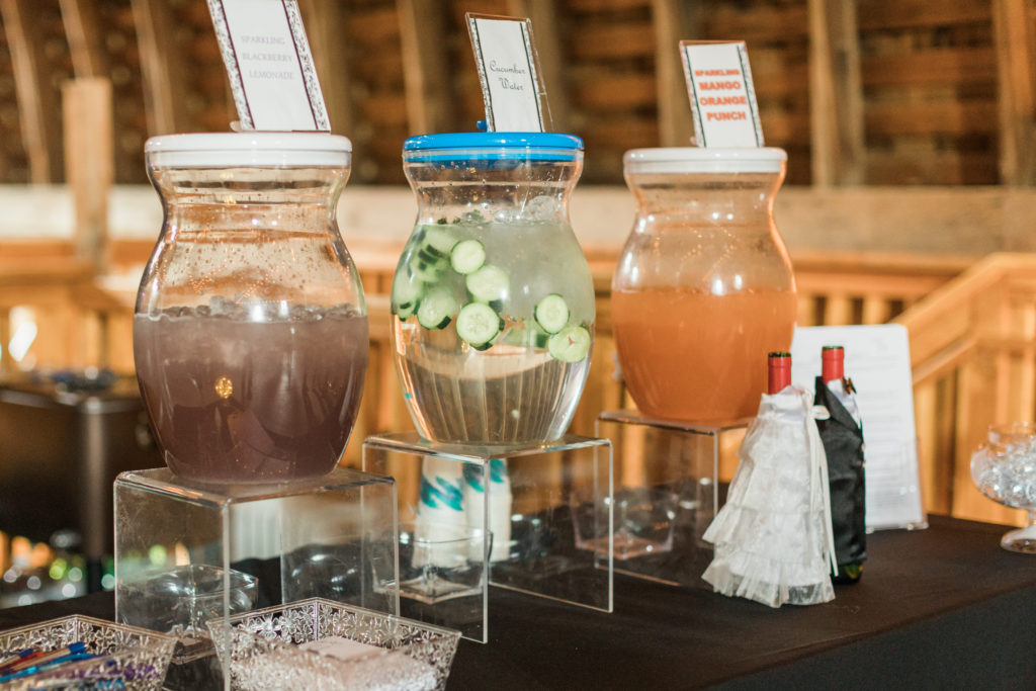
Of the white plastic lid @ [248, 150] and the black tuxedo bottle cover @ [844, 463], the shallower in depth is the white plastic lid.
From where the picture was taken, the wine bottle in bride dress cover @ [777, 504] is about 7.2 feet away.
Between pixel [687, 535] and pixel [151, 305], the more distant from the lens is pixel [687, 535].
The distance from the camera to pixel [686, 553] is 7.7 feet.
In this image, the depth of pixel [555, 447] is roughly 7.1 feet.
